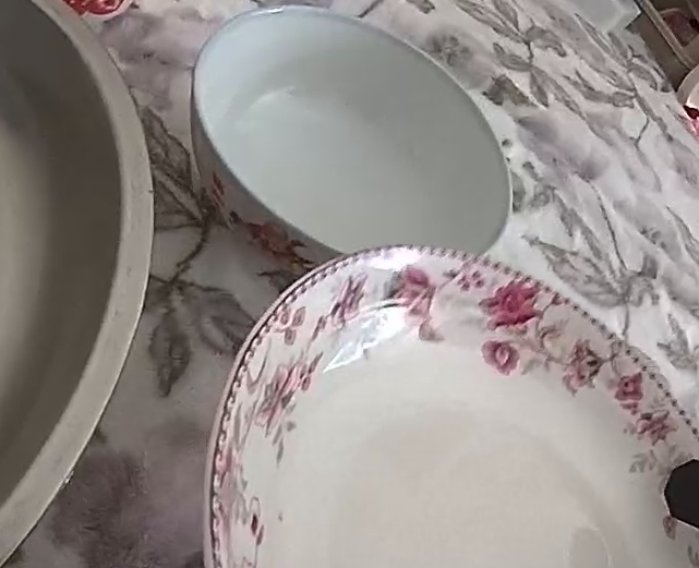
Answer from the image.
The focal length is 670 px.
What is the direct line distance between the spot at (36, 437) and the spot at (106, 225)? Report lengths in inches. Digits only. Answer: 2.2
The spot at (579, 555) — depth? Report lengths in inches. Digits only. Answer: 7.0
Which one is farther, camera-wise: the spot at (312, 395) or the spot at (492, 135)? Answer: spot at (492, 135)
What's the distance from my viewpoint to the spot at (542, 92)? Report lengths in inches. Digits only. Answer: 15.2
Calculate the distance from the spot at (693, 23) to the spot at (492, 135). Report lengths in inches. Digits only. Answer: 25.5
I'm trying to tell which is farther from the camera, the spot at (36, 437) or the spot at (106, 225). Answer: spot at (106, 225)
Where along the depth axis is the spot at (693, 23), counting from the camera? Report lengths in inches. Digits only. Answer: 27.6
